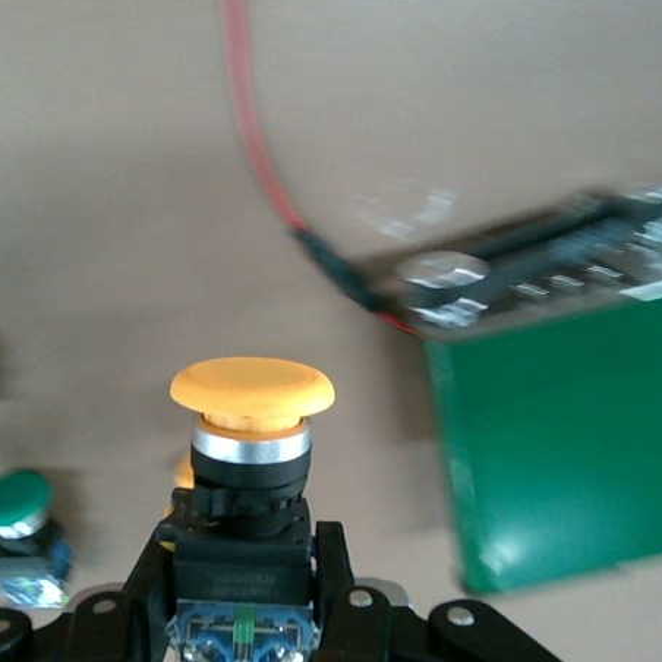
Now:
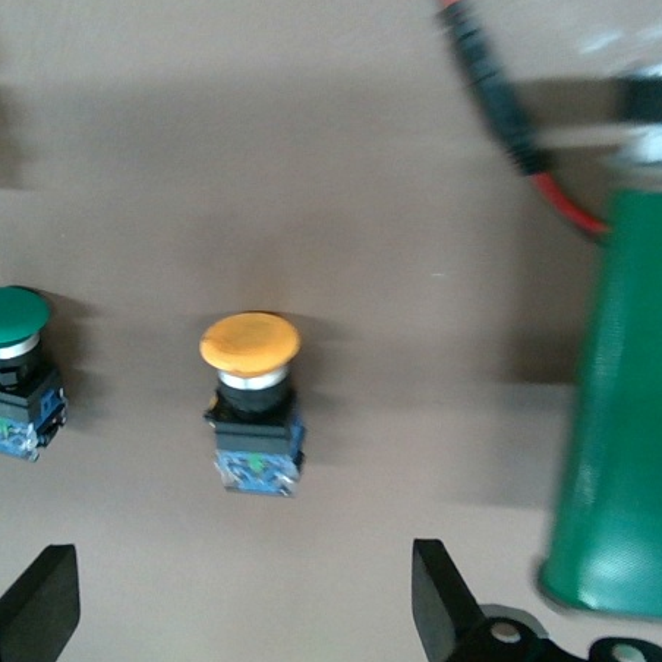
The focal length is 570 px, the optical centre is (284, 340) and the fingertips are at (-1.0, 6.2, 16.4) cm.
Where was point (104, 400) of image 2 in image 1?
[103, 538]
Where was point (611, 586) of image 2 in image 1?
[508, 567]
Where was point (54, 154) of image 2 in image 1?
[31, 367]
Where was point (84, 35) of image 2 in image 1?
[42, 287]
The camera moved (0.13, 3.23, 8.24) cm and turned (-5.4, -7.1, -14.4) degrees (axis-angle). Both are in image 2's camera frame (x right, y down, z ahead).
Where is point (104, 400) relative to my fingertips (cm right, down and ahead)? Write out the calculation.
In image 1: (103, 538)
Lens distortion: small
Without the rotation = (103, 538) rotated by (5.4, 7.1, 14.4) degrees = (147, 435)
Parallax in x = 147 - 104 = 43 px
Pixels from centre = 147 - 284 = -137 px
Depth = (focal length × move right - pixels from centre × move ahead) / parallax = (570 × 0.13 - (-137) × 8.24) / 43 = (74.1 - (-1128.88)) / 43 = 1202.98 / 43 = 28.0 cm
Right of the camera = (x - centre x) × depth / focal length = (104 - 284) × 28.0 / 570 = -8.8 cm
Down from the camera = (y - centre y) × depth / focal length = (400 - 340) × 28.0 / 570 = 2.9 cm
Offset = (right, down, depth) - fingertips = (-8.8, 2.9, 28.0) - (-1.0, 6.2, 16.4) = (-7.8, -3.3, 11.6) cm
Between the fingers? no
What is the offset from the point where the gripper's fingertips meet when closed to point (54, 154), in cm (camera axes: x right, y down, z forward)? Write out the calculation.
In image 1: (31, 367)
Lens distortion: small
Without the rotation = (31, 367) rotated by (5.4, 7.1, 14.4) degrees = (118, 261)
Parallax in y = 261 - 154 = 107 px
Pixels from centre = 261 - 340 = -79 px
Depth = (focal length × move down - pixels from centre × move ahead) / parallax = (570 × 3.23 - (-79) × 8.24) / 107 = (1841.1 - (-650.96)) / 107 = 2492.06 / 107 = 23.3 cm
Right of the camera = (x - centre x) × depth / focal length = (54 - 284) × 23.3 / 570 = -9.4 cm
Down from the camera = (y - centre y) × depth / focal length = (154 - 340) × 23.3 / 570 = -7.6 cm
Offset = (right, down, depth) - fingertips = (-9.4, -7.6, 23.3) - (-1.0, 6.2, 16.4) = (-8.4, -13.8, 6.9) cm
Between the fingers? no
